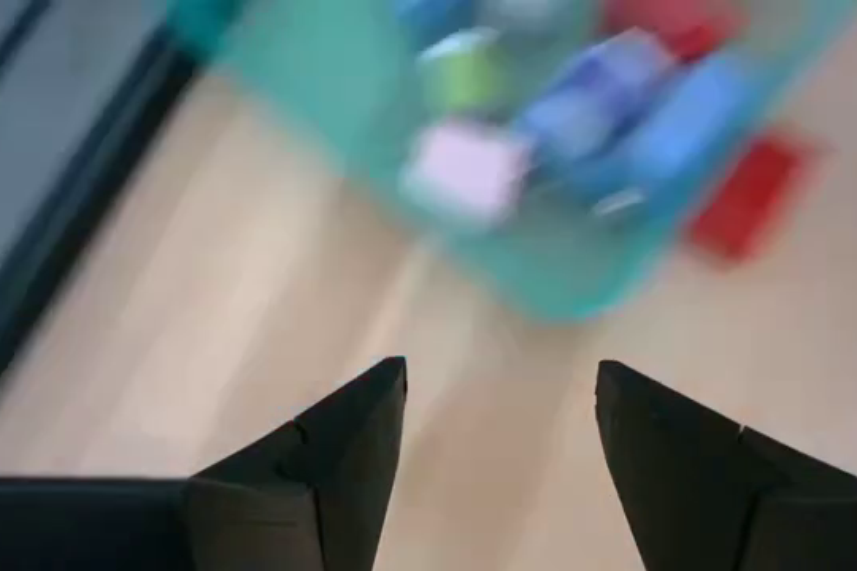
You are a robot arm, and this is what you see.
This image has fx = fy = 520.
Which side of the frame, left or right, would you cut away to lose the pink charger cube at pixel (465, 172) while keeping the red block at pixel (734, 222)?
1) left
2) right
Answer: 1) left
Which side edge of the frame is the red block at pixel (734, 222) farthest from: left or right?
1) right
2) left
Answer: 2) left
